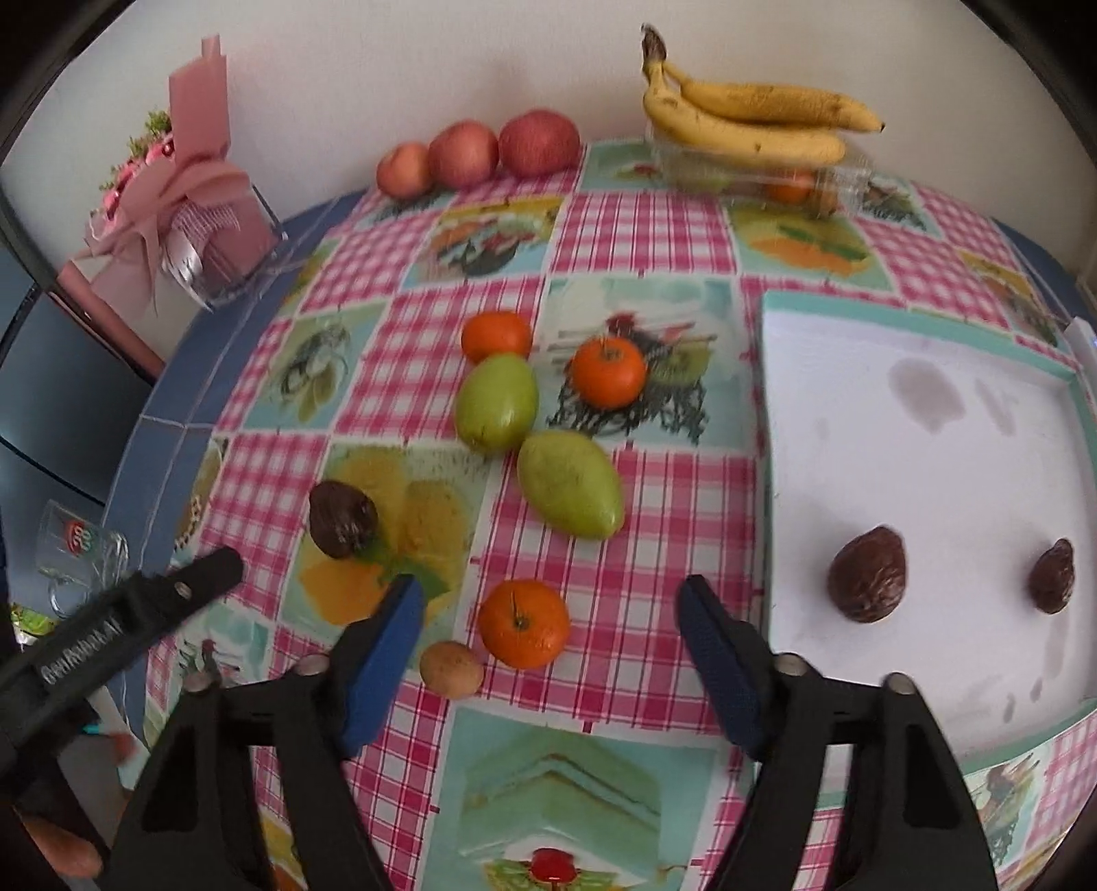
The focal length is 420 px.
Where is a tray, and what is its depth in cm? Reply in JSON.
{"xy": [897, 443], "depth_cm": 15.9}
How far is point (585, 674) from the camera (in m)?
0.160
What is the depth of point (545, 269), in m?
0.262
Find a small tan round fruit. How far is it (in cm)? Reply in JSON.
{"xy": [451, 669], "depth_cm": 15.2}
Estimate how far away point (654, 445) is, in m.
0.195
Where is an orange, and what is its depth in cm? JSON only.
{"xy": [523, 623], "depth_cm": 14.8}
